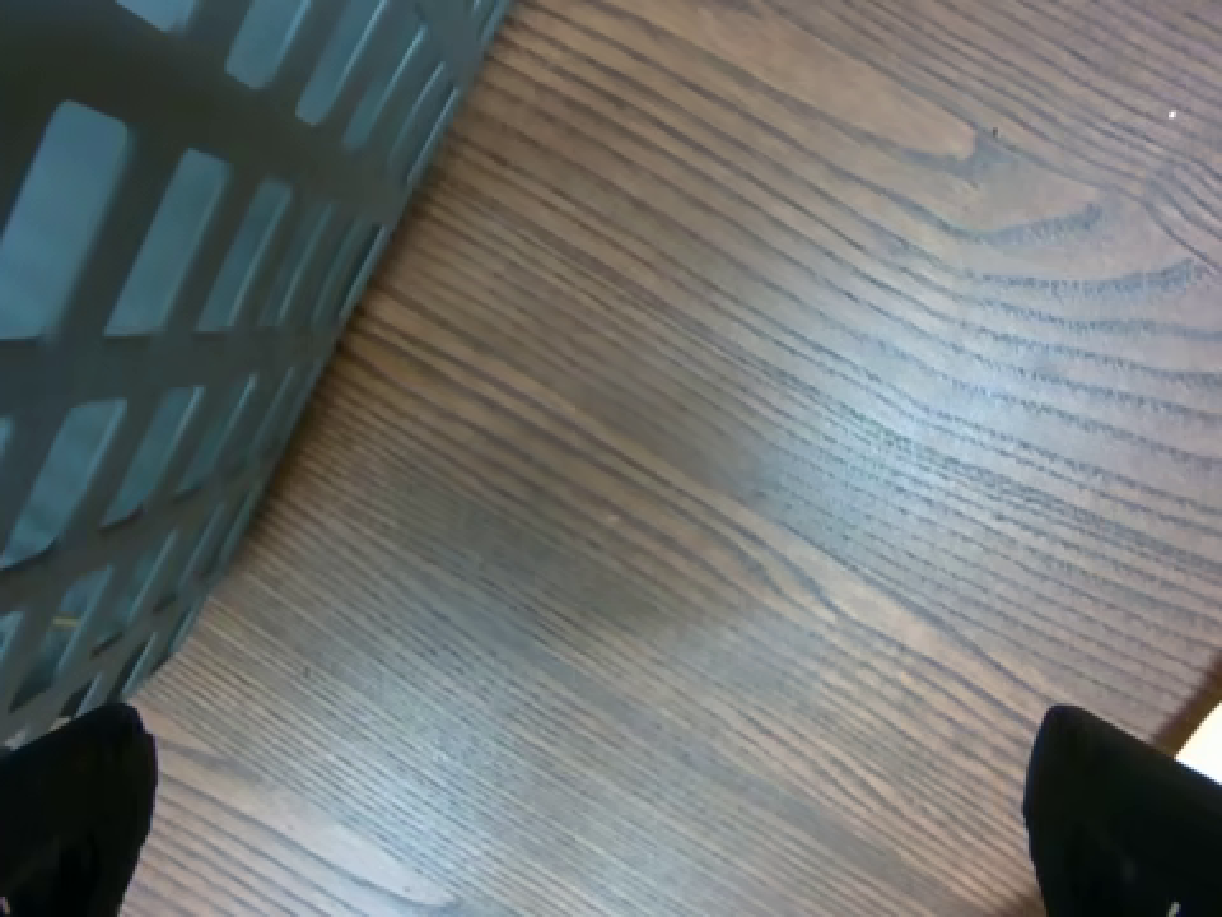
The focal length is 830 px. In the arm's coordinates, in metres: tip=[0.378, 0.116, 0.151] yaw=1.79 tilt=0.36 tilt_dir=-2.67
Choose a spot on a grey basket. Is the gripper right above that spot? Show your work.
Grey basket: at (75, 253)
Spot straight below the gripper: (625, 516)
Offset right in the picture ≈ -0.059 m
Offset up in the picture ≈ 0.057 m
Picture right, in the arm's axes = (cos(yaw), sin(yaw)) = (cos(1.79), sin(1.79)) = (-0.217, 0.976)
Picture up, in the arm's axes = (-sin(yaw), cos(yaw)) = (-0.976, -0.217)
Move = offset right × picture right + offset up × picture up = -0.059 × (-0.217, 0.976) + 0.057 × (-0.976, -0.217) = (-0.043, -0.070) m
New position = tip + move = (0.378, 0.116) + (-0.043, -0.070) = (0.335, 0.046) m
Distance to move = √((-0.043)² + (-0.070)²) = 0.082 m
Lined up (within 0.02 m)? 0.082 ≥ 0.02, so no
